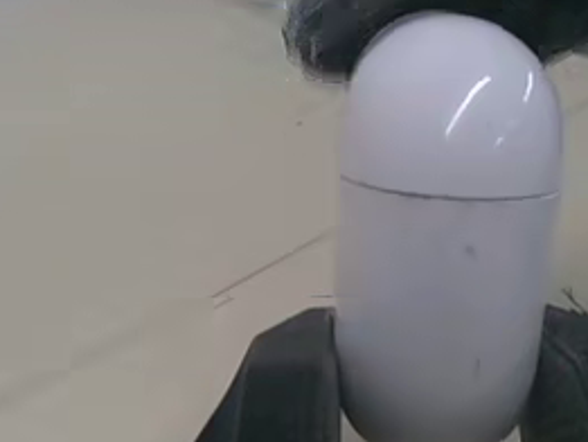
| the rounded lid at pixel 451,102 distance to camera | 79 mm. |
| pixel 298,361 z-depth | 78 mm. |
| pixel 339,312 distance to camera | 86 mm. |
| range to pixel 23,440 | 256 mm. |
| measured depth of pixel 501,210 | 77 mm. |
